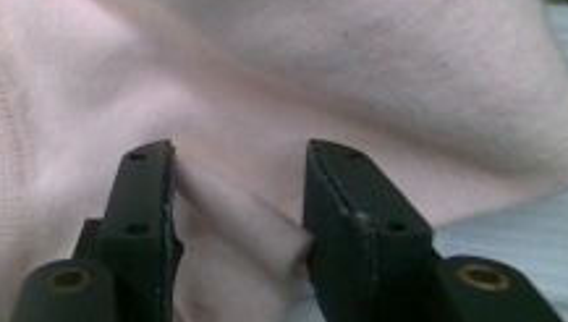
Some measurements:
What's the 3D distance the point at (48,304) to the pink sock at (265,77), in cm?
Around 6 cm, point to point.

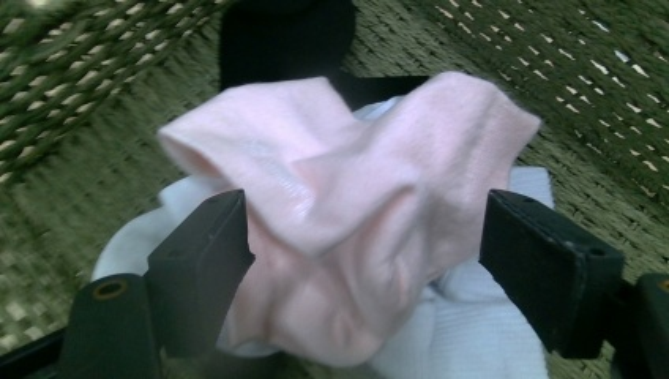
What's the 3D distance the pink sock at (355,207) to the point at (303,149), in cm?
Around 3 cm, point to point.

